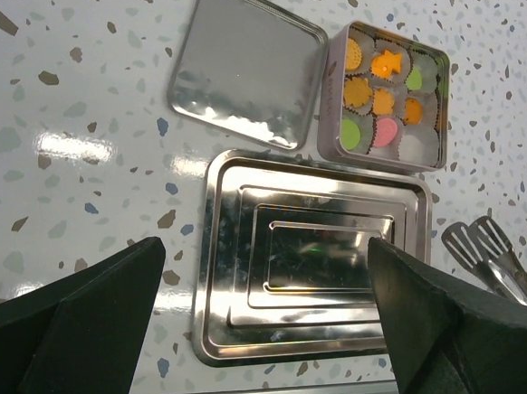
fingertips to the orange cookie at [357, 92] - 386 millimetres
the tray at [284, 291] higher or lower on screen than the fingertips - lower
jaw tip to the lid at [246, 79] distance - 348 millimetres
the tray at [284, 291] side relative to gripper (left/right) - right
